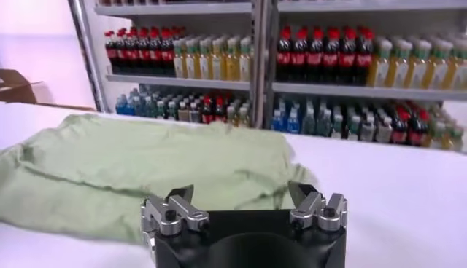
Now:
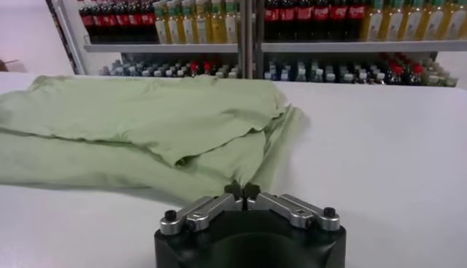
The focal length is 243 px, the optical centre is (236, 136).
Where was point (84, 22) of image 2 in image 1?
[108, 54]
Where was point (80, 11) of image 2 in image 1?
[106, 45]
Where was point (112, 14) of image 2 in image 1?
[134, 49]
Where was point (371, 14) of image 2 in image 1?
[378, 63]
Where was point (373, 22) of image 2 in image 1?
[380, 70]
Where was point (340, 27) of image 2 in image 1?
[348, 73]
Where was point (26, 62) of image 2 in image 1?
[50, 85]
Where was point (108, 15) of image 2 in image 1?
[131, 50]
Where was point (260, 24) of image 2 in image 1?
[272, 64]
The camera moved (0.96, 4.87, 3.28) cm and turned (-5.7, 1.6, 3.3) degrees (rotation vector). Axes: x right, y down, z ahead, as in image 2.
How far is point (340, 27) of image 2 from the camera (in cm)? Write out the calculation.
Same point in image 1: (348, 73)
Lens distortion: small
Corrected for the turn = (348, 73) rotated by (5.7, -1.6, -3.3) degrees = (339, 41)
Disparity in y = 41 - 27 = 14 px
Pixels from centre = 41 - 136 = -95 px
Depth = (focal length · move down - pixels from centre · move ahead) / disparity = (243 · 4.87 - (-95) · 3.28) / 14 = (1183.41 - (-311.6)) / 14 = 1495.01 / 14 = 106.8 cm
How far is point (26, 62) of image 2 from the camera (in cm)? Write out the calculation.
Same point in image 1: (50, 85)
Lens distortion: small
Corrected for the turn = (50, 85) rotated by (5.7, -1.6, -3.3) degrees = (31, 69)
Disparity in y = 69 - 62 = 7 px, too small to triangulate
Depth by eye ≈ 224.0 cm
